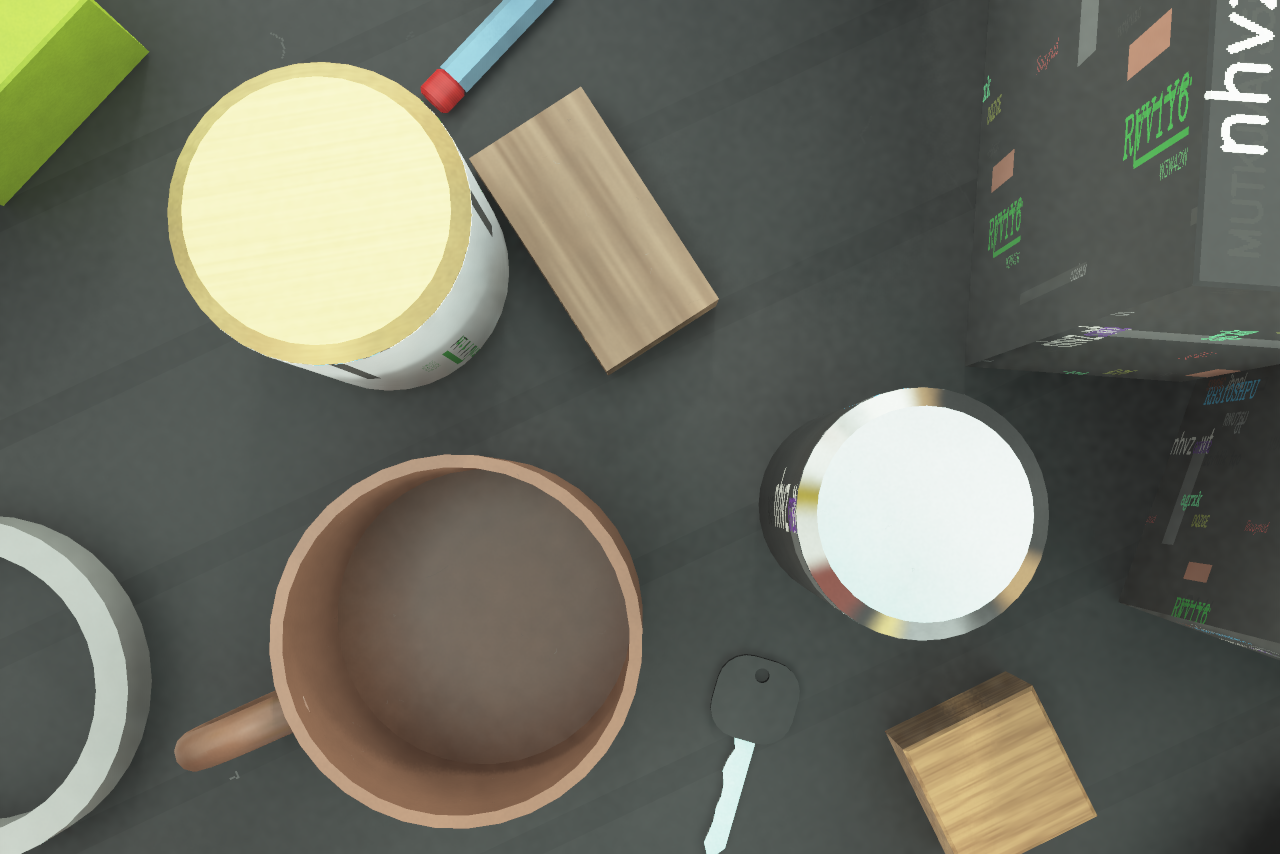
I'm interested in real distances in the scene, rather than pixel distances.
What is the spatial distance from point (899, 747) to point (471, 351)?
0.156m

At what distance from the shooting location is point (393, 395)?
522 mm

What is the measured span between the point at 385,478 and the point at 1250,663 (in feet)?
0.818

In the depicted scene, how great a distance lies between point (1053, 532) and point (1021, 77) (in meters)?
0.130

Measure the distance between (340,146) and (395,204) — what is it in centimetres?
1.7

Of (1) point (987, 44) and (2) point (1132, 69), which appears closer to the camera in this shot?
(2) point (1132, 69)

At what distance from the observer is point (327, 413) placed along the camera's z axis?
52.2cm

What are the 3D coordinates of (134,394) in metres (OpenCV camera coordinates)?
(-0.141, -0.009, 0.522)

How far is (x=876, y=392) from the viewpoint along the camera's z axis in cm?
52.2

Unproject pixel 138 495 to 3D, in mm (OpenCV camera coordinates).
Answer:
(-140, 19, 521)

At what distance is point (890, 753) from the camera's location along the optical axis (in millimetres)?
519

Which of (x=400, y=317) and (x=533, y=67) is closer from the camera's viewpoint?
(x=400, y=317)

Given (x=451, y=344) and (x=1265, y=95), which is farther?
(x=451, y=344)

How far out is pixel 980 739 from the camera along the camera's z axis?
18.96 inches

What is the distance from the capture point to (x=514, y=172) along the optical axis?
0.503 m

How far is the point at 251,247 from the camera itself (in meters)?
0.401

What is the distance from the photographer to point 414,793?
17.95 inches
